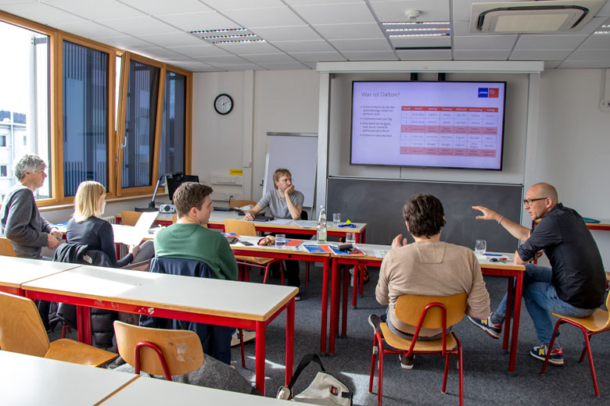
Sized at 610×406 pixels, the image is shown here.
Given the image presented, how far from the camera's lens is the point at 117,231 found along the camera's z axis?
408 centimetres

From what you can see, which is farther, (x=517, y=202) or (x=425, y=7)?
(x=517, y=202)

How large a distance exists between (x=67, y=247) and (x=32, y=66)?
2791 millimetres

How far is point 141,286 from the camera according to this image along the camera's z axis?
8.13ft

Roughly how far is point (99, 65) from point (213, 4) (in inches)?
92.3

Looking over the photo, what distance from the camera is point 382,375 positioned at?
3.05 metres

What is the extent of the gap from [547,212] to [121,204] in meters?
5.02

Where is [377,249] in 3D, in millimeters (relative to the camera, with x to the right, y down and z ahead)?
(562, 361, 3637)

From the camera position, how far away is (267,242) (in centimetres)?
374

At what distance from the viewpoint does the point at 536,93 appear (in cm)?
588

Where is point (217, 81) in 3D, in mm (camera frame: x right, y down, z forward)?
(-1383, -1912, 7363)

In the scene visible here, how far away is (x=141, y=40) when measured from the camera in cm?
546

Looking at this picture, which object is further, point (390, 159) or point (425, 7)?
point (390, 159)

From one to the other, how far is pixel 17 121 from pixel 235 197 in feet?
10.8

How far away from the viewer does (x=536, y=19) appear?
393 centimetres

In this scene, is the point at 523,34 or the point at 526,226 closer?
the point at 523,34

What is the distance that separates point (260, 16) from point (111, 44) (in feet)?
7.63

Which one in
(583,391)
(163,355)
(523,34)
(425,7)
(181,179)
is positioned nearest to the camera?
(163,355)

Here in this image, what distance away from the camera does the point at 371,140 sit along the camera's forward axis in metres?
6.44

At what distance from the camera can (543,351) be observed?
3.37 meters

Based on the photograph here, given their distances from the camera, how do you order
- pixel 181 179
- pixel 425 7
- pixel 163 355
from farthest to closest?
pixel 181 179, pixel 425 7, pixel 163 355

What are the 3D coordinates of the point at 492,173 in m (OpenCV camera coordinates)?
(2.54, -0.40, 6.34)

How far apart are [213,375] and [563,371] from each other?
2.57 metres
